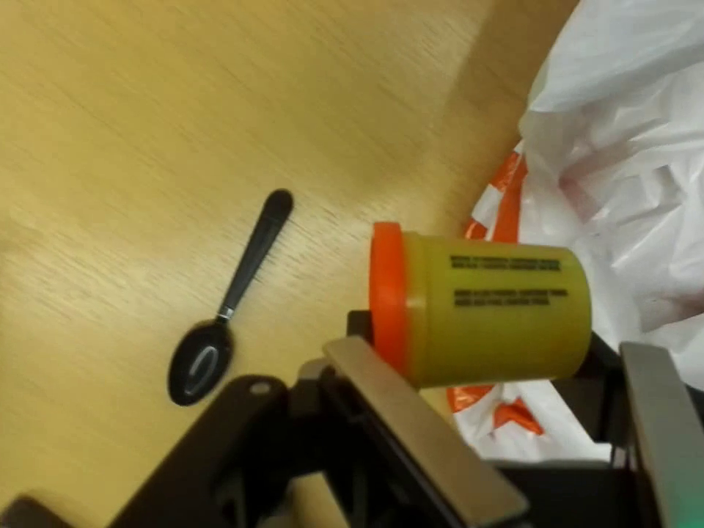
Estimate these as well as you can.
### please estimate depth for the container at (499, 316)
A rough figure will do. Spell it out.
Thirteen centimetres.

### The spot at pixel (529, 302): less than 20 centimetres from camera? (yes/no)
Yes.

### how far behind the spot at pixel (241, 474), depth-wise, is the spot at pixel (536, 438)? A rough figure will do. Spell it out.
Sixteen centimetres.

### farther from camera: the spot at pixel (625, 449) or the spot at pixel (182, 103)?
The spot at pixel (182, 103).

